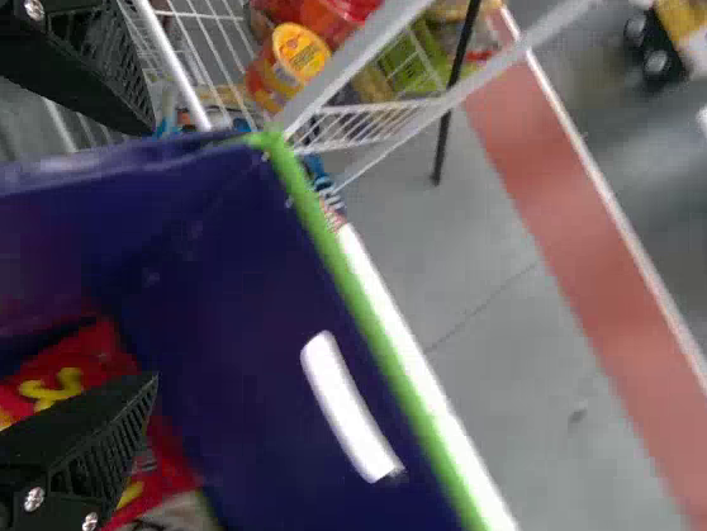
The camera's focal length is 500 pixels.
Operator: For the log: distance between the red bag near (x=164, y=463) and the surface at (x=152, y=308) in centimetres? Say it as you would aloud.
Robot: Fifteen centimetres.
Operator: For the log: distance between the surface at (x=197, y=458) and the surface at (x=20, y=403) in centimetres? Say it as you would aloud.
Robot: Sixteen centimetres.
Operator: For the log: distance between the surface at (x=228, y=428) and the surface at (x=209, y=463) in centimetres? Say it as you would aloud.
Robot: Six centimetres.
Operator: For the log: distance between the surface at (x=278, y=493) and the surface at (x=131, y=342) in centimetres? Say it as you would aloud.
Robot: Twenty centimetres.
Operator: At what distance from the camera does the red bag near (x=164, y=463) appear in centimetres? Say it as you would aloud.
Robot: Forty-seven centimetres.
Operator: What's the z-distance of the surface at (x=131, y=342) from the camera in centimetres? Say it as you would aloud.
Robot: Forty-eight centimetres.
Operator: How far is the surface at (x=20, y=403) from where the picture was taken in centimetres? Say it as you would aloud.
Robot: Thirty-nine centimetres.
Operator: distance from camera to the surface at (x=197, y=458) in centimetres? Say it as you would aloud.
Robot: Forty-eight centimetres.
